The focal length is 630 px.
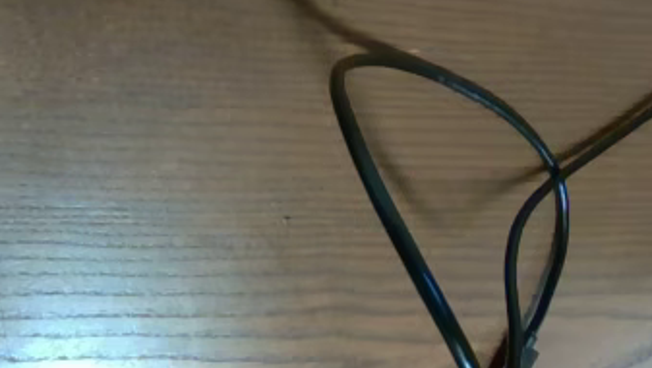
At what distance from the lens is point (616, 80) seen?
298mm

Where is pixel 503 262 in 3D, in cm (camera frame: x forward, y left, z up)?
(29.0, -7.7, -3.5)

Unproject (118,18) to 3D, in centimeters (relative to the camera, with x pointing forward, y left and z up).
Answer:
(20.1, 6.8, 5.4)

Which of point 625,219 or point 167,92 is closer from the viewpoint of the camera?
point 167,92

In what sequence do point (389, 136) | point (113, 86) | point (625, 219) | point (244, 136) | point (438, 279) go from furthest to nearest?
1. point (625, 219)
2. point (438, 279)
3. point (389, 136)
4. point (244, 136)
5. point (113, 86)

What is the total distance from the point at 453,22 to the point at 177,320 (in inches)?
6.17

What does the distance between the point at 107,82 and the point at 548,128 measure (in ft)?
0.613

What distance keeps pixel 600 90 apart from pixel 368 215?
0.121 meters

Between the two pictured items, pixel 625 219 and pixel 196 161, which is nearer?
pixel 196 161

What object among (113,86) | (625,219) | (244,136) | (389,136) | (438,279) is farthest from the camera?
(625,219)

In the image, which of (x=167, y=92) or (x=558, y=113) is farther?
(x=558, y=113)

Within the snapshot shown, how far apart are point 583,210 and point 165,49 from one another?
0.203m

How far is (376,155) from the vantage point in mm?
252

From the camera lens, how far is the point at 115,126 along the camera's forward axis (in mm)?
207

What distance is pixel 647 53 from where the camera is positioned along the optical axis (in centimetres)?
30.3

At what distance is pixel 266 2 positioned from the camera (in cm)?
22.2

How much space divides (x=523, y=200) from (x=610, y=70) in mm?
68

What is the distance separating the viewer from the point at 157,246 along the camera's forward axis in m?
0.220

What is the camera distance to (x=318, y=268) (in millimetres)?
250

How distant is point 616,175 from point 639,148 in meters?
0.017

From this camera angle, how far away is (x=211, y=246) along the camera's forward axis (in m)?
0.229

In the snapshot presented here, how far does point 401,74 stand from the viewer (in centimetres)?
25.1

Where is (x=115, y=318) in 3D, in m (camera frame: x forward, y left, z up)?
(0.218, 0.077, -0.049)
